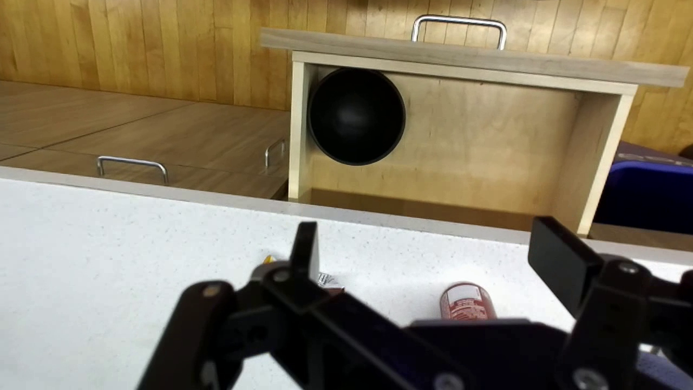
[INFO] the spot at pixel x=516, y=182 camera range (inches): 21.8
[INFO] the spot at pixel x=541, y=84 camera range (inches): 16.0
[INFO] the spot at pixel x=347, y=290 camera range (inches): 18.1
